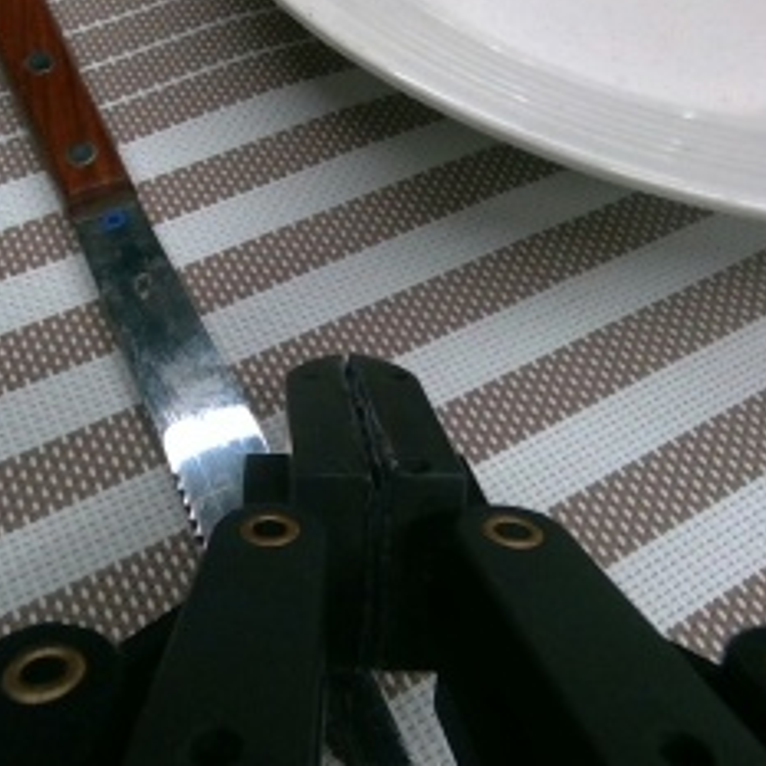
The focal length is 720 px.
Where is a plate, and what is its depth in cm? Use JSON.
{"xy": [764, 96], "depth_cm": 15.2}
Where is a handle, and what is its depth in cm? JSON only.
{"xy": [27, 41], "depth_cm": 15.2}
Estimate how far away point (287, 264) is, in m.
0.133
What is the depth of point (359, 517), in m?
0.076
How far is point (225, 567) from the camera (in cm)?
6.4
